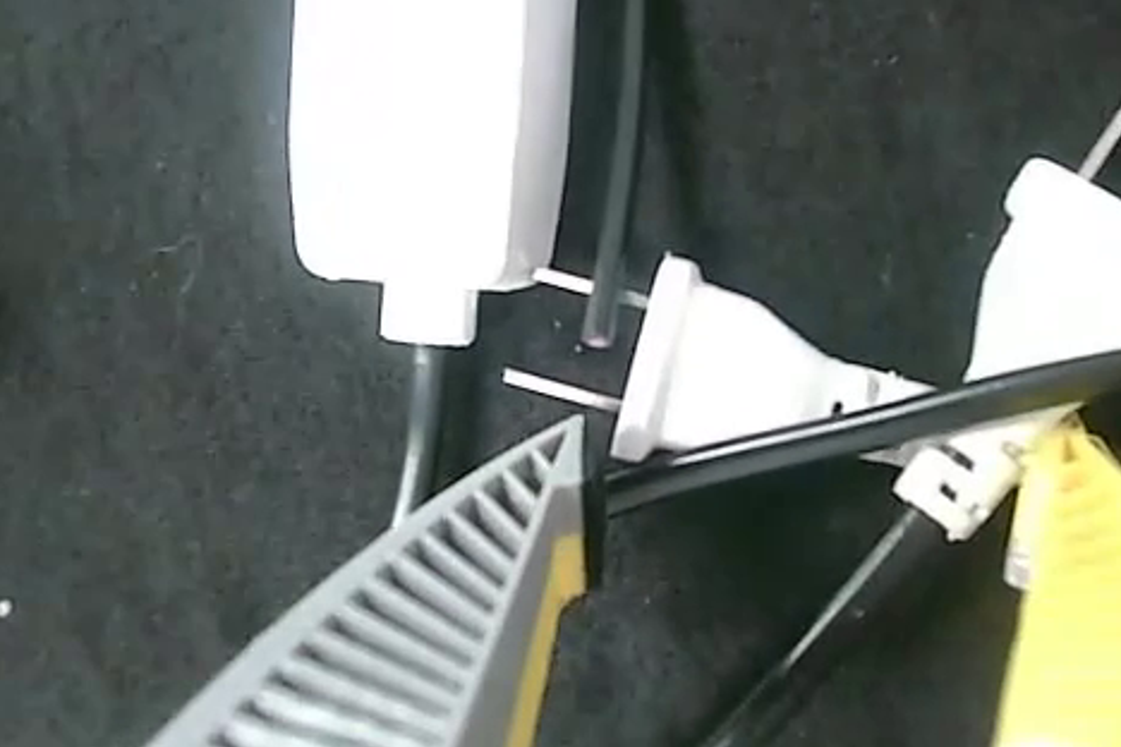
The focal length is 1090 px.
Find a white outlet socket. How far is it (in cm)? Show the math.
Pixel: (425, 73)
Opposite edges: (292, 91), (569, 105)
Size in the image = √((569 - 292)² + (105 - 91)²) = 277 px
Physical size ≈ 3.3 cm
Distance = focal length · physical size / size in the image = 1090 · 3.3 / 277 = 13.0 cm
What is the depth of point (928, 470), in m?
0.12
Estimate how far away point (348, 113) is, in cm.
12.8
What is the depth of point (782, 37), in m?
0.14
